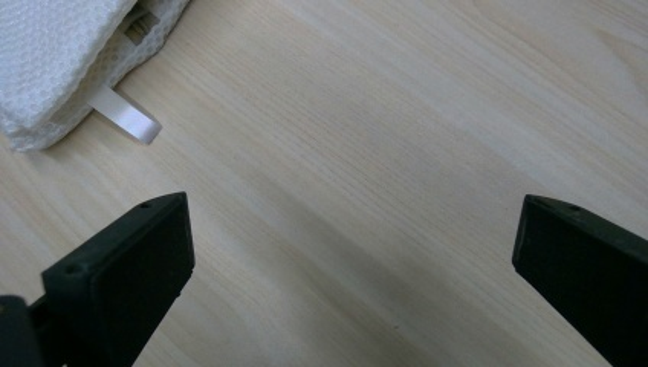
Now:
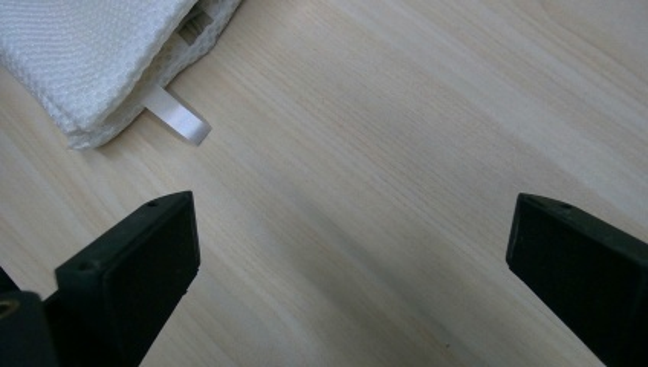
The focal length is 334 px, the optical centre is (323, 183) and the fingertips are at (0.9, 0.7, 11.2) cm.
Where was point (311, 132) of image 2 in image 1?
[260, 127]
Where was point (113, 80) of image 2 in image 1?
[57, 78]
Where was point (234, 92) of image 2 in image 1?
[184, 91]
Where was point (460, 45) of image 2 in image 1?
[400, 40]
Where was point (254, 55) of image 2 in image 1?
[203, 54]
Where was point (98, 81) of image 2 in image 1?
[40, 79]
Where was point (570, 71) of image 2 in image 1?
[501, 62]
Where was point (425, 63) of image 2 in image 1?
[368, 58]
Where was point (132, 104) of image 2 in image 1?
[78, 105]
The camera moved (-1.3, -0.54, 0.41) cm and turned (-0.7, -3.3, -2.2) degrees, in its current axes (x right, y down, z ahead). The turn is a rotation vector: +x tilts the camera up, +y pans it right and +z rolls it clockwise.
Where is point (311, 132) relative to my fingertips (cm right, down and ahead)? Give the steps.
In image 1: (260, 127)
Lens distortion: small
With the camera's turn undone = (260, 127) rotated by (0.7, 3.3, 2.2) degrees = (282, 121)
Shift in x = 282 - 311 = -29 px
Pixels from centre = 282 - 323 = -41 px
Depth = (focal length · move right - pixels from centre · move ahead) / shift = (334 · (-1.3) - (-41) · 0.41) / (-29) = (-434.2 - (-16.81)) / (-29) = -417.39 / (-29) = 14.4 cm
Right of the camera = (x - centre x) · depth / focal length = (311 - 323) · 14.4 / 334 = -0.5 cm
Down from the camera = (y - centre y) · depth / focal length = (132 - 183) · 14.4 / 334 = -2.2 cm
From the fingertips = (right, down, depth) - fingertips = (-0.5, -2.2, 14.4) - (0.9, 0.7, 11.2) = (-1.4, -2.9, 3.2) cm
Between the fingers? no
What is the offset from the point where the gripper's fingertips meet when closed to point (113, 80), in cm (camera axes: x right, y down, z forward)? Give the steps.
In image 1: (57, 78)
Lens distortion: small
With the camera's turn undone = (57, 78) rotated by (0.7, 3.3, 2.2) degrees = (90, 69)
Shift in x = 90 - 113 = -23 px
Pixels from centre = 90 - 323 = -233 px
Depth = (focal length · move right - pixels from centre · move ahead) / shift = (334 · (-1.3) - (-233) · 0.41) / (-23) = (-434.2 - (-95.53)) / (-23) = -338.67 / (-23) = 14.7 cm
Right of the camera = (x - centre x) · depth / focal length = (113 - 323) · 14.7 / 334 = -9.2 cm
Down from the camera = (y - centre y) · depth / focal length = (80 - 183) · 14.7 / 334 = -4.5 cm
From the fingertips = (right, down, depth) - fingertips = (-9.2, -4.5, 14.7) - (0.9, 0.7, 11.2) = (-10.1, -5.2, 3.5) cm
Between the fingers? no
